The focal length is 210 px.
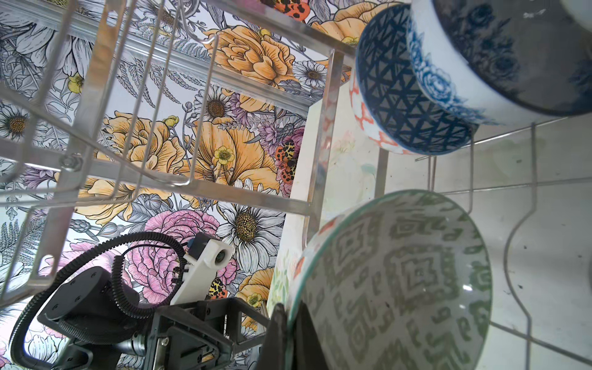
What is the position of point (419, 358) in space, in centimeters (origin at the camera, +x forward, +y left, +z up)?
(12.4, -7.8, -9.1)

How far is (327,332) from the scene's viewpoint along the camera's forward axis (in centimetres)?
11.8

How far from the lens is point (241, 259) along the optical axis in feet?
2.602

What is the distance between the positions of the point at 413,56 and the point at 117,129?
2.567 feet

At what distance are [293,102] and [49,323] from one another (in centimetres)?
72.7

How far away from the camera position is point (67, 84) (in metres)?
0.575

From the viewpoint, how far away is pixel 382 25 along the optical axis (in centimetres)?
17.0

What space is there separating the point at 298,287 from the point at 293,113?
0.760 m

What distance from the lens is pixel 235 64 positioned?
0.606 metres

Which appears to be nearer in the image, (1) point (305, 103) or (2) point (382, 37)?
(2) point (382, 37)

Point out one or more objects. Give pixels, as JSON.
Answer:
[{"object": "dish rack", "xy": [160, 178]}, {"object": "bowl", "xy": [400, 281]}]

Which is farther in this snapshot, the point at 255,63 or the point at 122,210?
the point at 122,210

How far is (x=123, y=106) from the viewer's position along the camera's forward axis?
0.618 metres

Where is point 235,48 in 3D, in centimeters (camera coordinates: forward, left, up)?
(52.5, 13.8, 35.0)

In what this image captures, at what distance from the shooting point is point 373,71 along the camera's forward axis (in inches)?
7.97

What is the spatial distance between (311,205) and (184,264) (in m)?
0.204

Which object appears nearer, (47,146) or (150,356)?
(150,356)

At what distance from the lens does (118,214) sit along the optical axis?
654 mm
